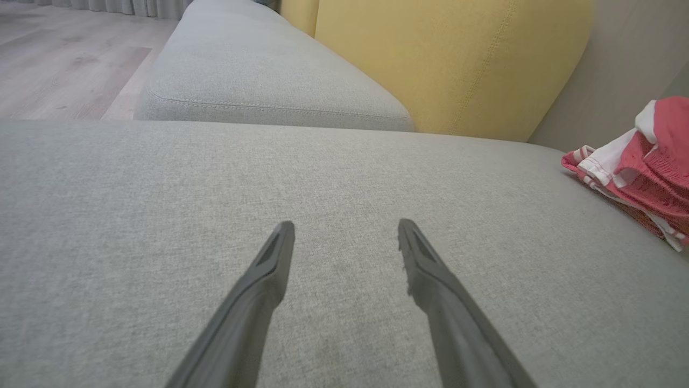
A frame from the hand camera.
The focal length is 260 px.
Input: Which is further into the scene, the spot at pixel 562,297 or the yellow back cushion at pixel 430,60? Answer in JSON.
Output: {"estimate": "yellow back cushion at pixel 430,60"}
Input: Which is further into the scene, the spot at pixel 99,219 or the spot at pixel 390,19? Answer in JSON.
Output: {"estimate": "spot at pixel 390,19"}
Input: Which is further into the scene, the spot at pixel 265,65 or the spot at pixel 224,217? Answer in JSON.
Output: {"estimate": "spot at pixel 265,65"}
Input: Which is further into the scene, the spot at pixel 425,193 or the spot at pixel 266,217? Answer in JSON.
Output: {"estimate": "spot at pixel 425,193"}
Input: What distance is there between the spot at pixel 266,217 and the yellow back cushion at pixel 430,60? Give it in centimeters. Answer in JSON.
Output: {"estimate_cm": 61.8}
